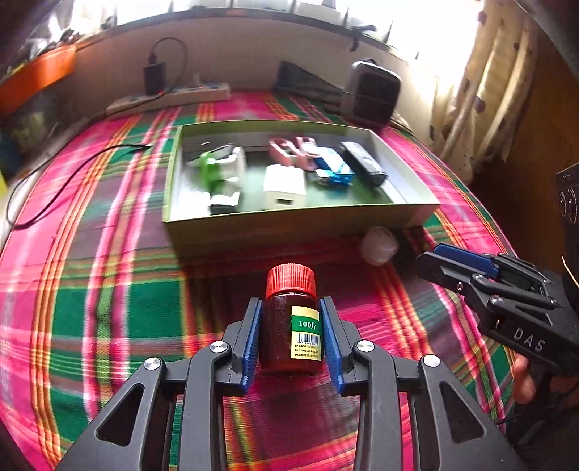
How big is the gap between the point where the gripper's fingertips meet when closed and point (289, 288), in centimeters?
2.5

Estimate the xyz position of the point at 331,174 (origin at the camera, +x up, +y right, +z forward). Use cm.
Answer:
(7.3, 4.3, 21.4)

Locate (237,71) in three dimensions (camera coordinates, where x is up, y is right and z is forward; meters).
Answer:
(0.405, -0.120, 0.392)

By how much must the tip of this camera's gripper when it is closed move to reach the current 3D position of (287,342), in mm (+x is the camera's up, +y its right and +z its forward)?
(-6, -1, -41)

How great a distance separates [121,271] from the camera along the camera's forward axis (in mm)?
123

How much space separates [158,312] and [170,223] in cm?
5.4

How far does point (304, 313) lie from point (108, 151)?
0.312 meters

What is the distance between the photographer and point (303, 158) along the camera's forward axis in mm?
213

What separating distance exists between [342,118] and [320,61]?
0.680 ft

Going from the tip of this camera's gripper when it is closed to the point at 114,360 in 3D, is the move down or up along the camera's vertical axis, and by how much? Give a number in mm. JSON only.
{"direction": "down", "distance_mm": 32}

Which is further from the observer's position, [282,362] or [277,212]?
[277,212]

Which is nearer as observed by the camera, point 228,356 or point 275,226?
point 228,356

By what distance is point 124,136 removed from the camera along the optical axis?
0.771ft

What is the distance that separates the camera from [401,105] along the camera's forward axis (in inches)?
21.59

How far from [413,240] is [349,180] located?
3.51 inches

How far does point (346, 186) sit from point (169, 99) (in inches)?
14.43

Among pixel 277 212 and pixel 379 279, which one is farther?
pixel 379 279

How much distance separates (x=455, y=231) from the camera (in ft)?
0.738

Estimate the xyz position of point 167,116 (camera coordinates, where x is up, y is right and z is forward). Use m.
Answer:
(0.216, -0.202, 0.285)

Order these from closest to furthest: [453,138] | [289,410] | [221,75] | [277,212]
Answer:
[289,410] → [277,212] → [221,75] → [453,138]

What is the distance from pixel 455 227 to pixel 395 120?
1.194 feet

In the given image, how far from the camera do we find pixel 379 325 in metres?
0.136

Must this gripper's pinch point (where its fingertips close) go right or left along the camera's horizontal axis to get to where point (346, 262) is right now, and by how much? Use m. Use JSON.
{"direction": "right", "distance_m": 0.044}

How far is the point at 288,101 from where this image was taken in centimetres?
40.1

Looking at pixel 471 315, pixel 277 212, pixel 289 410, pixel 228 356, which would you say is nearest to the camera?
pixel 228 356

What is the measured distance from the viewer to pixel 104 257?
125 millimetres

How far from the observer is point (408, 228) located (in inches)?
8.04
